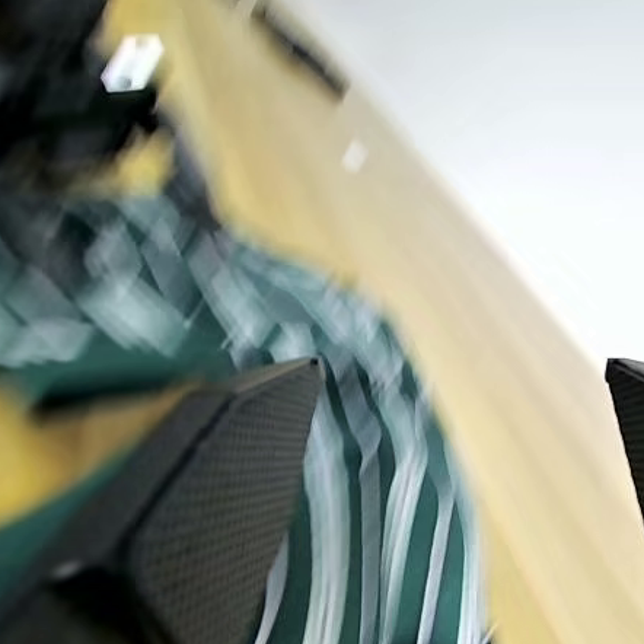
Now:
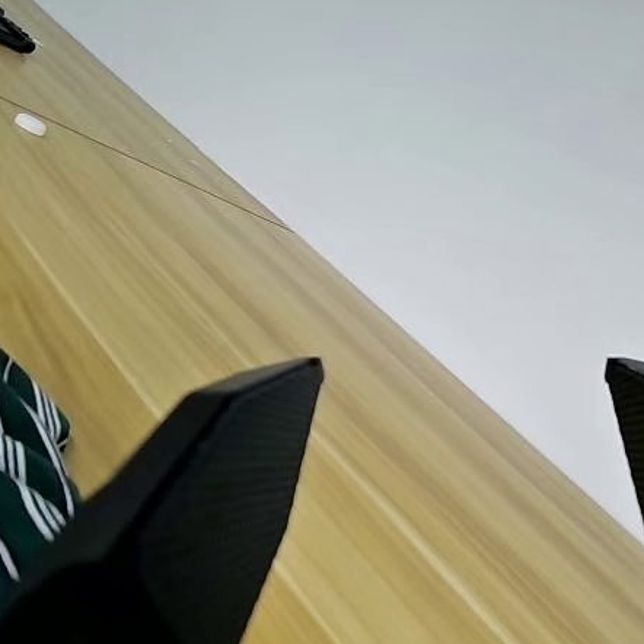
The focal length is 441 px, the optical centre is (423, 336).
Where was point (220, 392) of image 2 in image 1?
on the gripper
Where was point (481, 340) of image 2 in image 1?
out of view
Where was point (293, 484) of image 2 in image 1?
on the gripper
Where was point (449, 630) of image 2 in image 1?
out of view
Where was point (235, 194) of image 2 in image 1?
[485, 239]
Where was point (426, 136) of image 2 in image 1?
out of view
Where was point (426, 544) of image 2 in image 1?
out of view
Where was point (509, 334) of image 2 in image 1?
out of view
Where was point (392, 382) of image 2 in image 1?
out of view
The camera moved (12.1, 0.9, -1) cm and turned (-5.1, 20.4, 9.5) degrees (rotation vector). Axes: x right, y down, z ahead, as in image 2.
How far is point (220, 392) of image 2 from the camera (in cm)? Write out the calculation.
Match in image 1: it moves with the camera, so can't triangulate
Estimated depth ≈ 6.9 cm
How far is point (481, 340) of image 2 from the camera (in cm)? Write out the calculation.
Match in image 1: out of view, so can't triangulate
Estimated depth ≈ 66.6 cm
